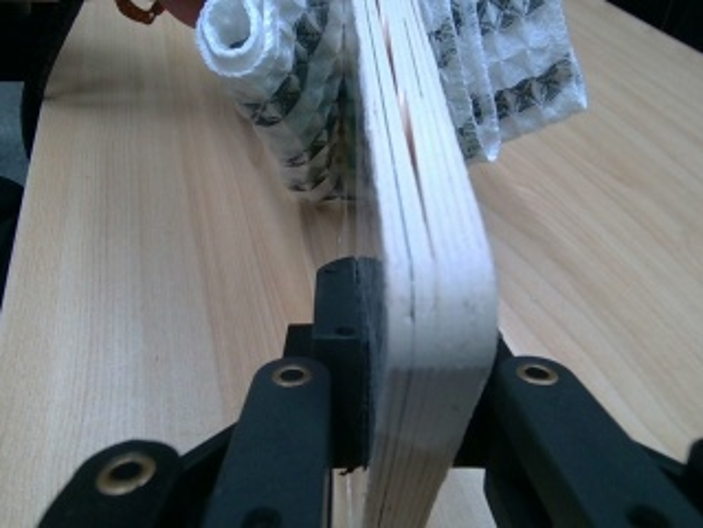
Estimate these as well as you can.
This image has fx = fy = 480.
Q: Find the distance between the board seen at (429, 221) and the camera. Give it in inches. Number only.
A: 2.3
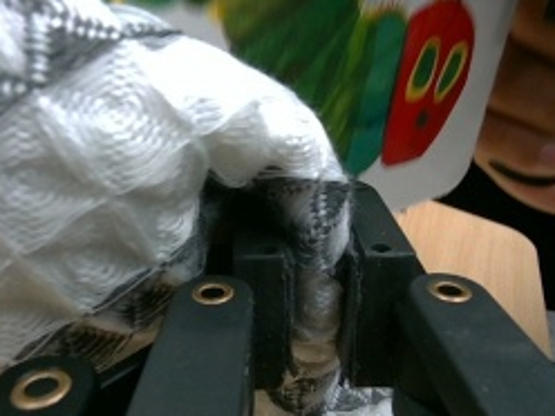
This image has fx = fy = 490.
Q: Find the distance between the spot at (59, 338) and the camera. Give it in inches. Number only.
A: 3.0
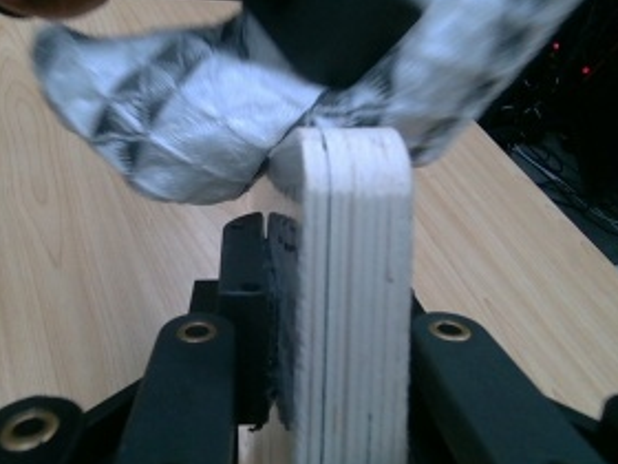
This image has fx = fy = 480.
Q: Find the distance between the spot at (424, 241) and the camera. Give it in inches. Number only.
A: 15.9
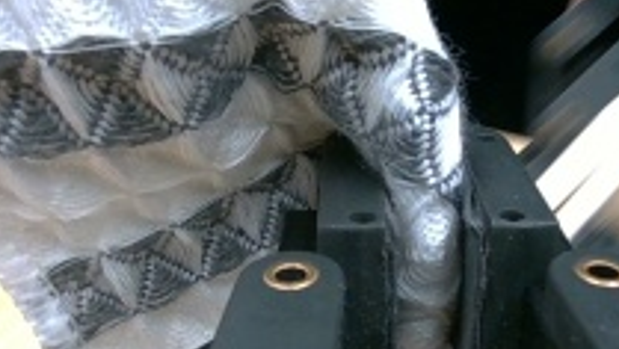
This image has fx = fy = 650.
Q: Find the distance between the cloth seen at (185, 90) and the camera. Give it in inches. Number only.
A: 3.6
